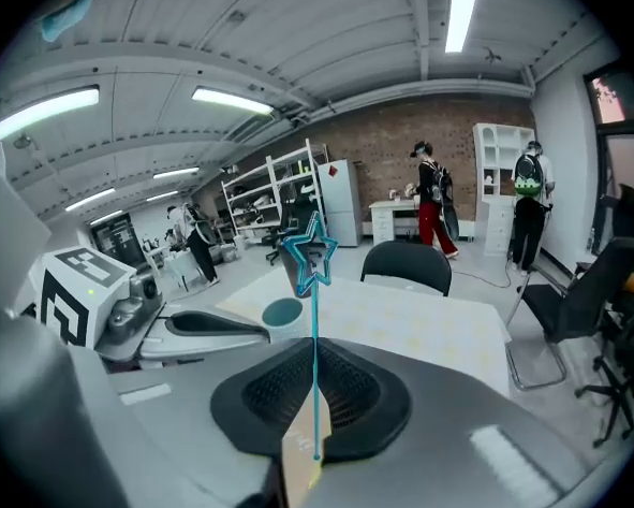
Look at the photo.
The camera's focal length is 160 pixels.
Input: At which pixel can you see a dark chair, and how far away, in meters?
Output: (x=408, y=265), 0.72 metres
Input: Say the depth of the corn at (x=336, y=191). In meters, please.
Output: no corn visible
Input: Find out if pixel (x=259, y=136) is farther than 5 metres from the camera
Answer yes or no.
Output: no
